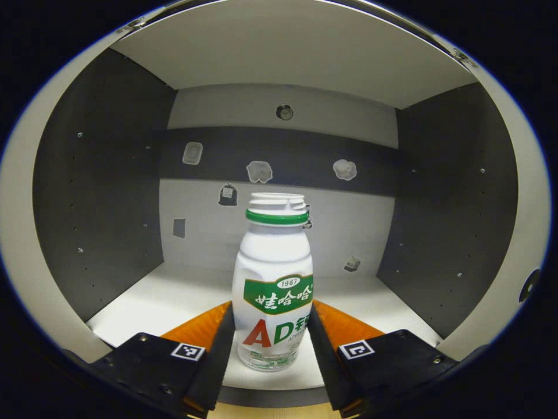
<question>How far into the scene is pixel (347, 99), counting from the camera? A rough figure will do.</question>
<answer>approximately 29 centimetres</answer>
<question>Between pixel (208, 334) and the white shelf near (162, 302), which is further from where the shot was taken?</question>
<answer>the white shelf near (162, 302)</answer>
<question>How much distance separates the camera from the bottle near (274, 285)? A rough figure will do.</question>
<answer>approximately 9 centimetres</answer>
<question>Is the distance from the camera to pixel (413, 165) greater than the distance to pixel (132, 115)?</question>
<answer>yes</answer>
